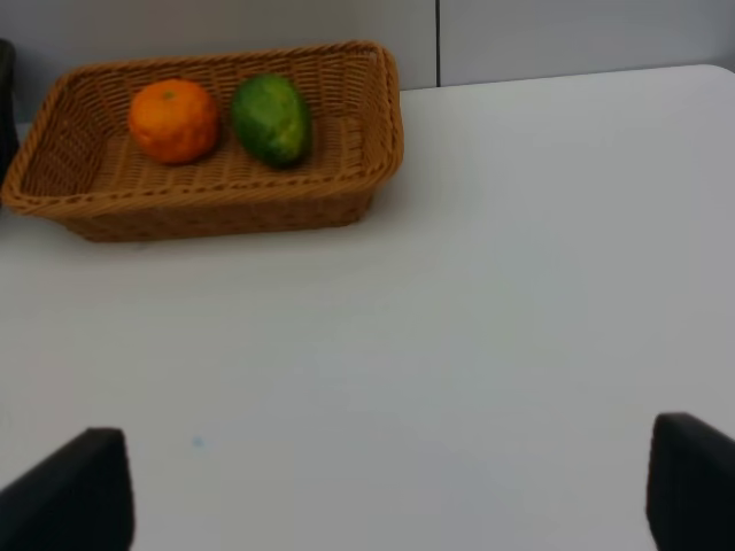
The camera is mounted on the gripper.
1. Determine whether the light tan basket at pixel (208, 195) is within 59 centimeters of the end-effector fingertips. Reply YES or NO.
YES
